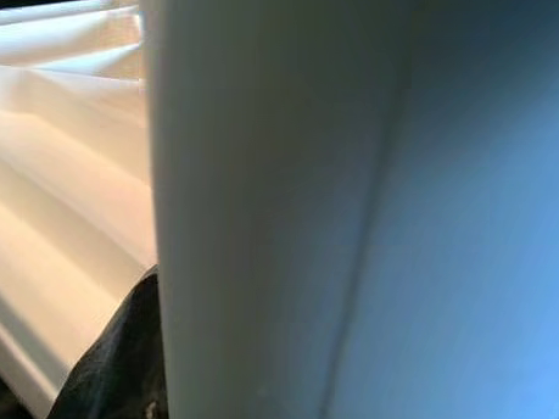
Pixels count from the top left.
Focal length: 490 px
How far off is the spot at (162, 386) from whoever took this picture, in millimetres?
61 mm
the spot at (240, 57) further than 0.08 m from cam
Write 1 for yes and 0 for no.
0
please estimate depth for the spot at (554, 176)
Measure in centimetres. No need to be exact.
5 cm
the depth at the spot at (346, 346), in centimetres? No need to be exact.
5 cm
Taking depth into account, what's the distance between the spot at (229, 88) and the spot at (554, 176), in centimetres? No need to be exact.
3 cm
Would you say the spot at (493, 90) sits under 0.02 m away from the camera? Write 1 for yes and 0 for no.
0
